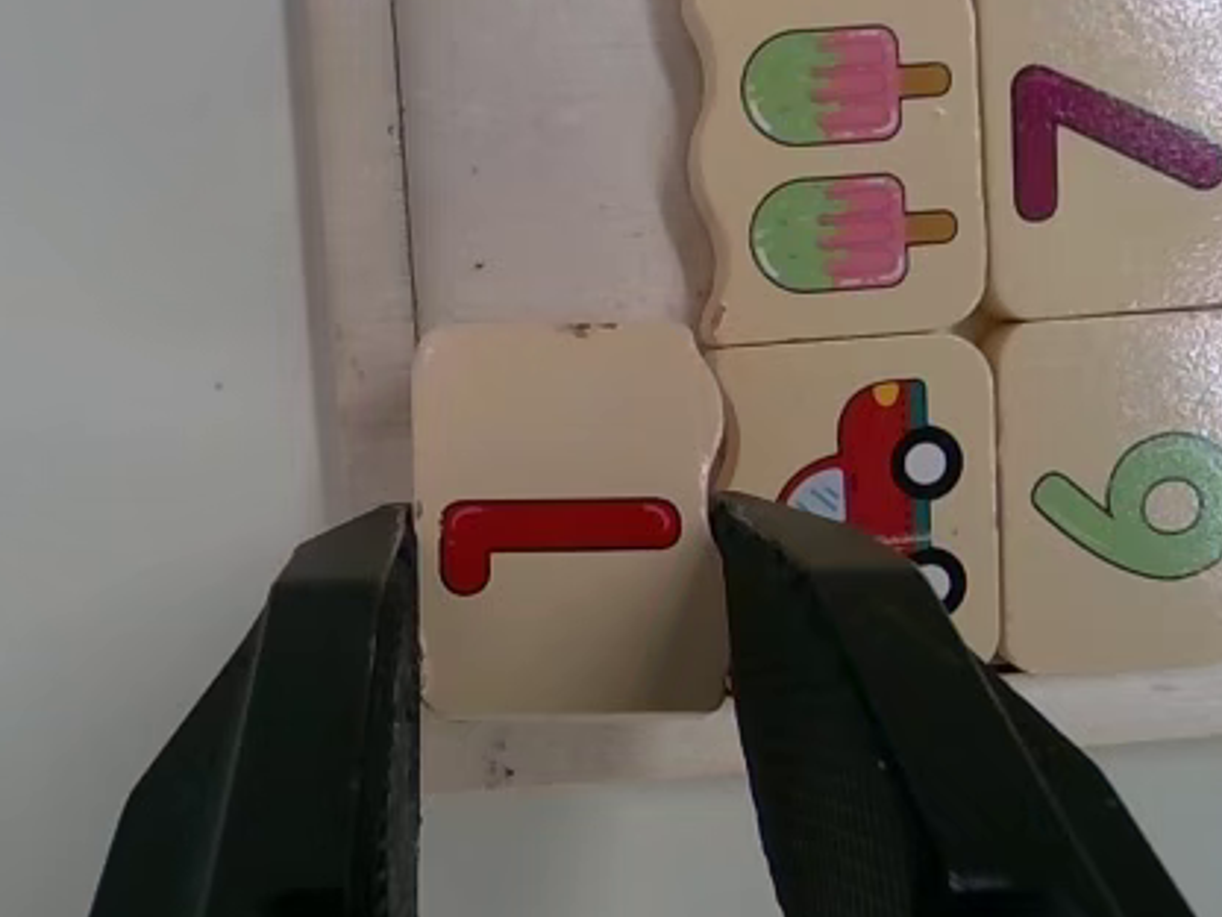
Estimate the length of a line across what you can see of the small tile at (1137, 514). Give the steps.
Actual span ≈ 3.6 cm
Opposite edges: (1128, 317), (1145, 667)
Span in pixels = √((1145 − 1128)² + (667 − 317)²) = 350 px
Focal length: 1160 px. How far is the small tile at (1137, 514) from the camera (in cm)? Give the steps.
Distance = focal length × actual span ÷ span in pixels = 1160 × 3.6 ÷ 350 = 11.9 cm
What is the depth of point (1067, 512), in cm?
11.5
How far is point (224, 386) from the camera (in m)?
0.116
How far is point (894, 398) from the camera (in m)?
0.113
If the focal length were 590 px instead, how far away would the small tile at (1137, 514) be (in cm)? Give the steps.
Distance = focal length × actual span ÷ span in pixels = 590 × 3.6 ÷ 350 = 6.1 cm
